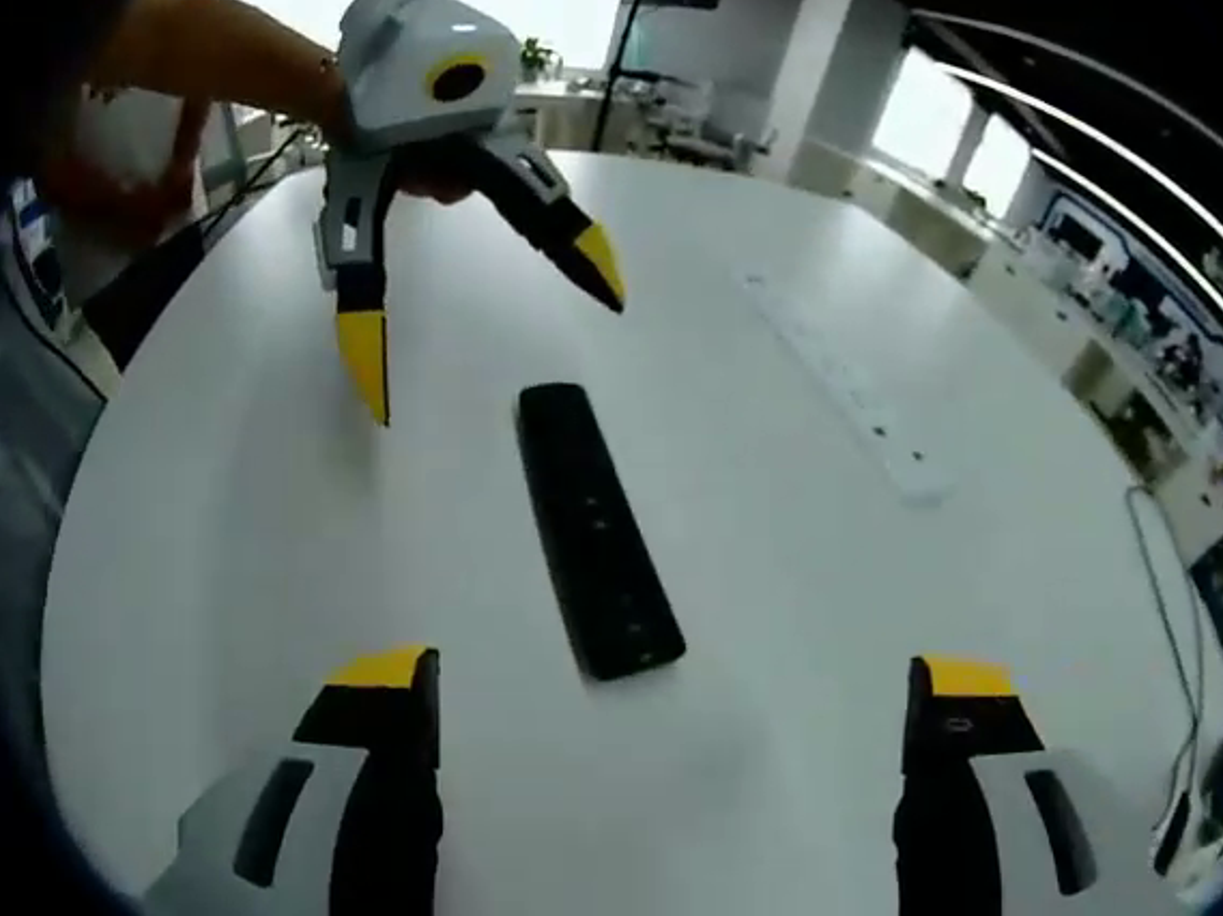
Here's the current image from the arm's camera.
| farther target (the potted plant seen at column 534, row 56, the long black remote control) | potted plant |
| line length the potted plant seen at column 534, row 56 to the long black remote control seen at column 615, row 609 (cm) | 318 |
| the long black remote control physical width (cm) | 4 |
